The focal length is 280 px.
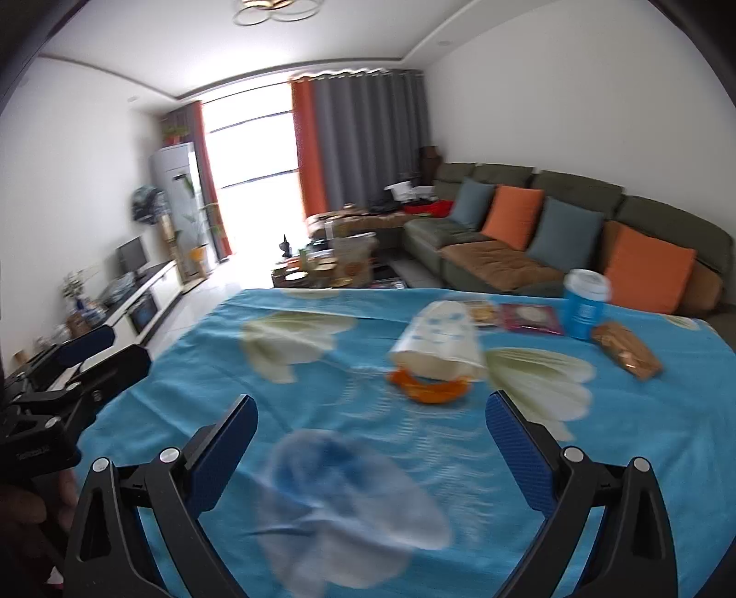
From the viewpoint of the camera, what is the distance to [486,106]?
2023mm

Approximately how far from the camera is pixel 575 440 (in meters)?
0.18

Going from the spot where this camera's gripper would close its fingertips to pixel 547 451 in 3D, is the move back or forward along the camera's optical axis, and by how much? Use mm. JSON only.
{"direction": "back", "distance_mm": 66}

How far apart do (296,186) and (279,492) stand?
13.228 ft

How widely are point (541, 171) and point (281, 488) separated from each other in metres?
2.20

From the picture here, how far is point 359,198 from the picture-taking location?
3.64m

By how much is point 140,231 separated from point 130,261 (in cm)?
50.5

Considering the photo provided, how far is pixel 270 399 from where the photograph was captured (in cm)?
26.5

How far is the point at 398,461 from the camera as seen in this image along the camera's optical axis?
0.20m

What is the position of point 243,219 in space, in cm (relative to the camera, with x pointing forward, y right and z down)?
(359.5, -183.5, -143.1)

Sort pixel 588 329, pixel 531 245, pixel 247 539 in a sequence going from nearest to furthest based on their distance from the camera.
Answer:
pixel 247 539, pixel 588 329, pixel 531 245

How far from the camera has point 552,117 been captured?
53.64 inches

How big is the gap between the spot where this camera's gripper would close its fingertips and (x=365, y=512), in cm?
10.2

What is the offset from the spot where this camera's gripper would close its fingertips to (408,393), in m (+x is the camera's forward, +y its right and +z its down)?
(0.120, 0.033, 0.032)

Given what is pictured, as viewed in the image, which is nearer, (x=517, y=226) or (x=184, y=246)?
(x=517, y=226)

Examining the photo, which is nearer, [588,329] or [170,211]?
[588,329]

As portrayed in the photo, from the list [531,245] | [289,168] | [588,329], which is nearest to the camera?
[588,329]

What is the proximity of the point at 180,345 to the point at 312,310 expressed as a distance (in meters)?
0.21

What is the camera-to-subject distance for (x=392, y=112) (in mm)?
3085

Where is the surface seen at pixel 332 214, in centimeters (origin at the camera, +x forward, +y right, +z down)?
(295.9, -41.9, -115.4)

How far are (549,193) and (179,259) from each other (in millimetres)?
3681

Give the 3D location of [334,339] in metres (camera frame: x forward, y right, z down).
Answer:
(0.344, -0.044, 0.026)

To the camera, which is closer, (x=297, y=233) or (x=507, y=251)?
(x=507, y=251)

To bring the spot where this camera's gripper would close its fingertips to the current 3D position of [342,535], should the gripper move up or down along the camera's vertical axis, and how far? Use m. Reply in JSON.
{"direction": "down", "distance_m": 0.107}

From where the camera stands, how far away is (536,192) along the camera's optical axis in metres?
1.41

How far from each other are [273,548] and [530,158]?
2579 mm

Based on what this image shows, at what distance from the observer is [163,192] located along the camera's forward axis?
234.5 centimetres
